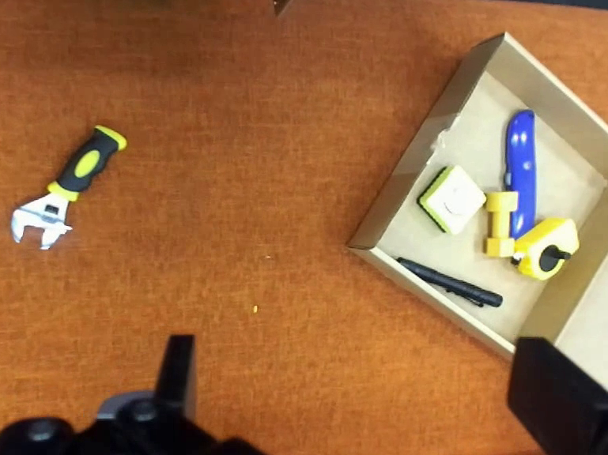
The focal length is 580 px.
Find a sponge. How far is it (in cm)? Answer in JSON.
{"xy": [455, 201], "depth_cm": 59.8}
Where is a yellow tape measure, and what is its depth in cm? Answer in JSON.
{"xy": [546, 246], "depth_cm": 61.9}
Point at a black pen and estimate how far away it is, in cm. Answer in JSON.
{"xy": [450, 283], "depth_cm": 61.3}
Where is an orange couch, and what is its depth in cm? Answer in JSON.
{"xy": [217, 237], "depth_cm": 56.3}
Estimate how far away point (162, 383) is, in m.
0.129
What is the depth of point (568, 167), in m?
0.655
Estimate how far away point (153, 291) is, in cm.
55.2
